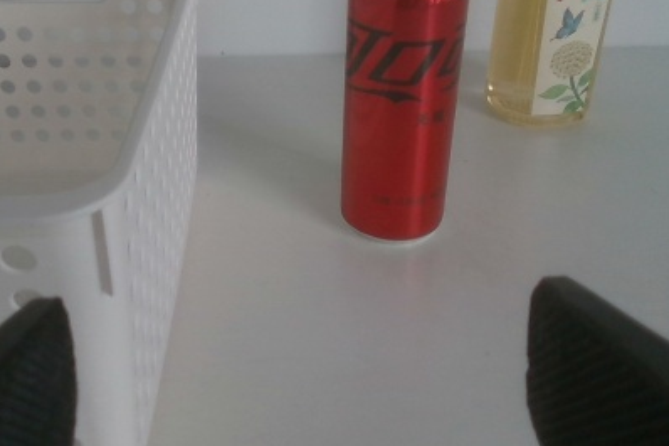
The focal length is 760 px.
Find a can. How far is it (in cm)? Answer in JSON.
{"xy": [405, 88], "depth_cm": 34.9}
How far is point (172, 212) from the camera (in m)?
0.33
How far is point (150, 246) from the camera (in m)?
0.27
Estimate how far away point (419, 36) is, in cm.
33.5
